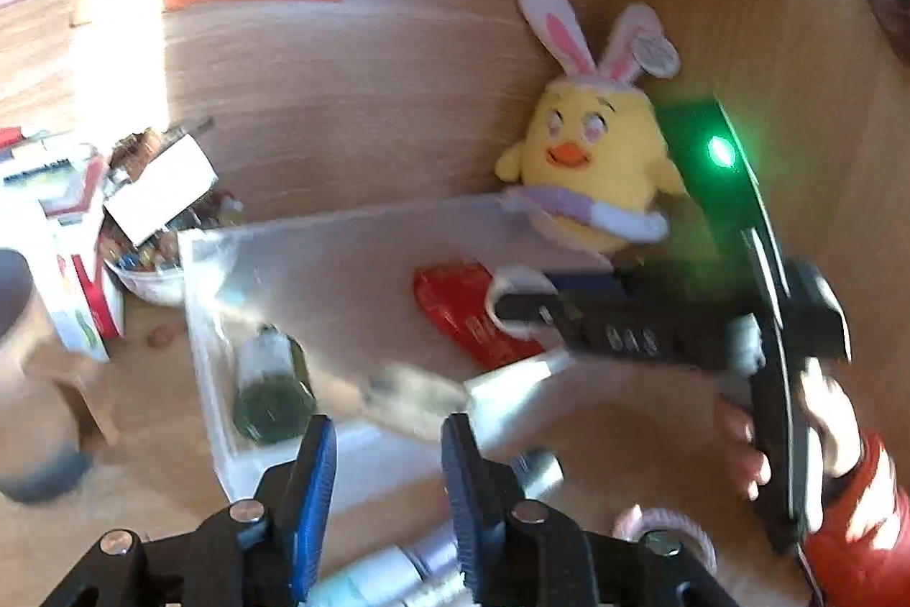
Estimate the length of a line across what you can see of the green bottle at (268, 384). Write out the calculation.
True span ≈ 3.4 cm
Endpoints: (236, 384), (310, 384)
Span in the image = 310 − 236 = 74 px
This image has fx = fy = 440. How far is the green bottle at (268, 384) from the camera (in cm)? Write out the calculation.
Depth = focal length × true span / span in the image = 440 × 3.4 / 74 = 20.2 cm
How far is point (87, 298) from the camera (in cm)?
23.0
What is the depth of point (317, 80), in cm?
32.3
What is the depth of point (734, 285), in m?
0.132
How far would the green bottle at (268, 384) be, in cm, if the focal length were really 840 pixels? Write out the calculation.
Depth = focal length × true span / span in the image = 840 × 3.4 / 74 = 38.6 cm
